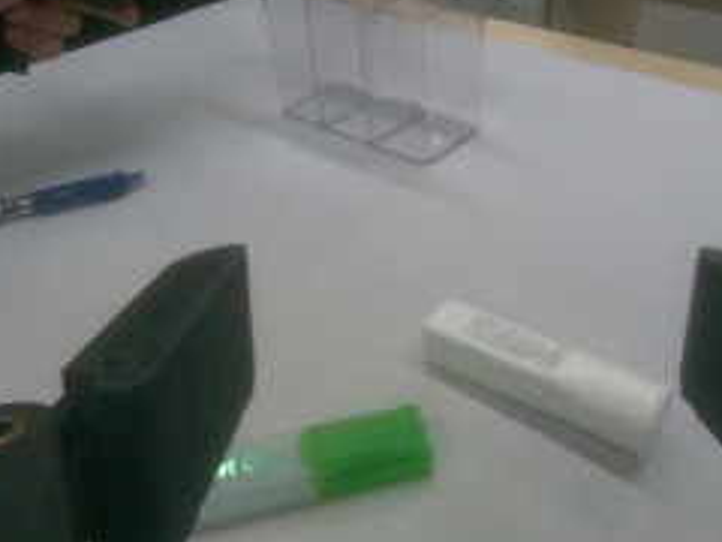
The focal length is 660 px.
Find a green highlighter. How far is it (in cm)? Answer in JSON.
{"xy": [353, 456], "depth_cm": 20.8}
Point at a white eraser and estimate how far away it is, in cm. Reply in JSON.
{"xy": [579, 389], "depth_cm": 21.7}
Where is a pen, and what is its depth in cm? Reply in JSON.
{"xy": [55, 200], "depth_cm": 35.1}
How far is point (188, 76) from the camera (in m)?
0.494
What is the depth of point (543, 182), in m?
0.360
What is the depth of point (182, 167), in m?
0.388
